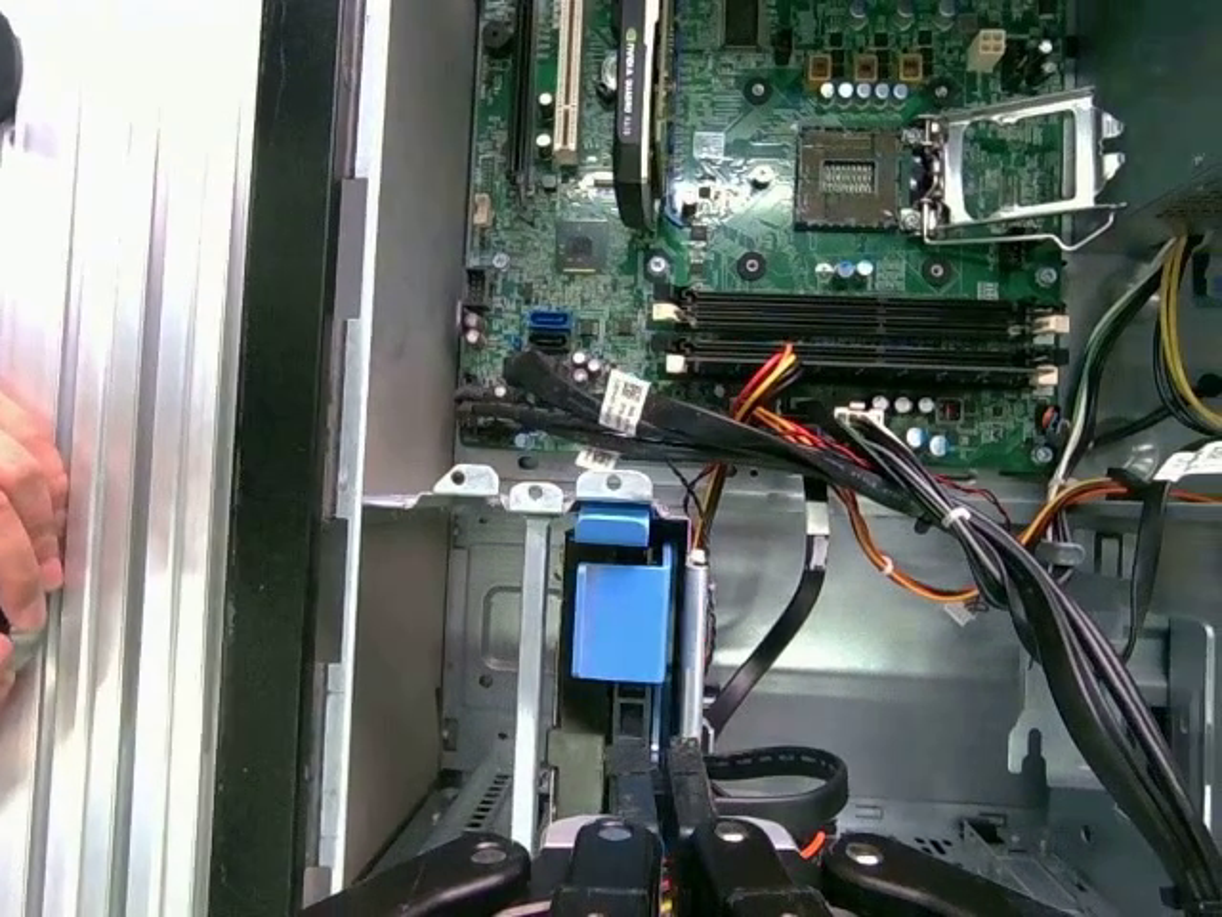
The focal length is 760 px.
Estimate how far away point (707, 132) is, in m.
0.315
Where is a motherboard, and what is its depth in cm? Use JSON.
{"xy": [701, 172], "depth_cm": 31.5}
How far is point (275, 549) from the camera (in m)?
0.161
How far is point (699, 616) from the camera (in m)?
0.183
